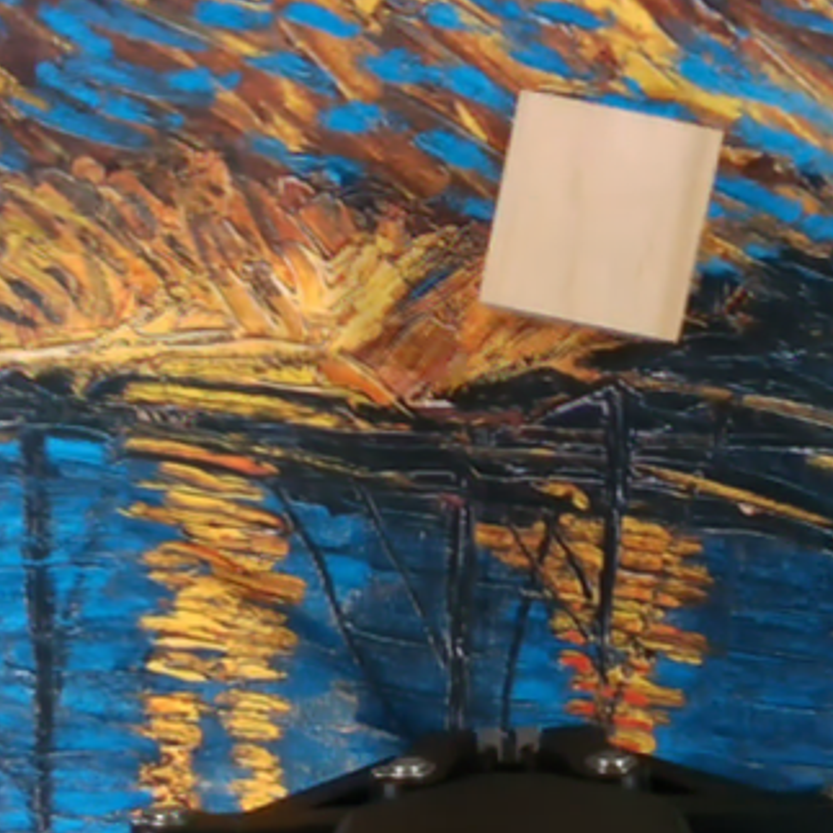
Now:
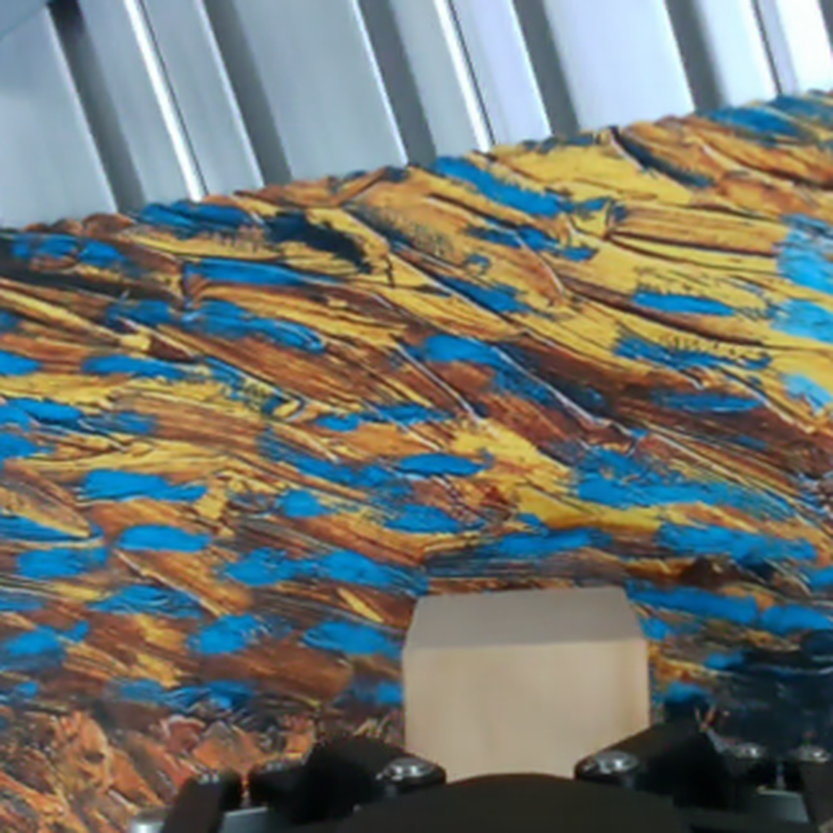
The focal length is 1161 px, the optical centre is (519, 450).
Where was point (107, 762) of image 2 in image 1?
[226, 197]
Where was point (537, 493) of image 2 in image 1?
[644, 61]
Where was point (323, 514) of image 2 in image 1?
[460, 30]
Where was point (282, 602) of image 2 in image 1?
[405, 102]
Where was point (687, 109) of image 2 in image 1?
out of view
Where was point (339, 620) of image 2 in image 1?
[449, 131]
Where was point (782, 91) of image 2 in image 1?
out of view
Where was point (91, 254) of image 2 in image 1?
out of view
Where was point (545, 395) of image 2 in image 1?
out of view
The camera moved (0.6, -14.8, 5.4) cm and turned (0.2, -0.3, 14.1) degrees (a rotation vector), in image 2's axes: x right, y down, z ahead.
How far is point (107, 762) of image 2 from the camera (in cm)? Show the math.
Match in image 1: (226, 197)
Lens distortion: small
Corrected for the turn = (226, 197) rotated by (-0.2, 0.3, -14.1) degrees = (180, 280)
Shift in y = 280 - 762 = -482 px
Pixels from centre = 280 - 450 = -170 px
Depth = (focal length * move down - pixels from centre * move ahead) / shift = (1161 * (-14.8) - (-170) * 5.4) / (-482) = (-17182.8 - (-918)) / (-482) = -16264.8 / (-482) = 33.7 cm
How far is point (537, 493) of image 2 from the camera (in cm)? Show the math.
Match in image 1: (644, 61)
Lens distortion: small
Corrected for the turn = (644, 61) rotated by (-0.2, 0.3, -14.1) degrees = (552, 46)
Shift in y = 46 - 493 = -447 px
Pixels from centre = 46 - 450 = -404 px
Depth = (focal length * move down - pixels from centre * move ahead) / shift = (1161 * (-14.8) - (-404) * 5.4) / (-447) = (-17182.8 - (-2181.6)) / (-447) = -15001.2 / (-447) = 33.6 cm
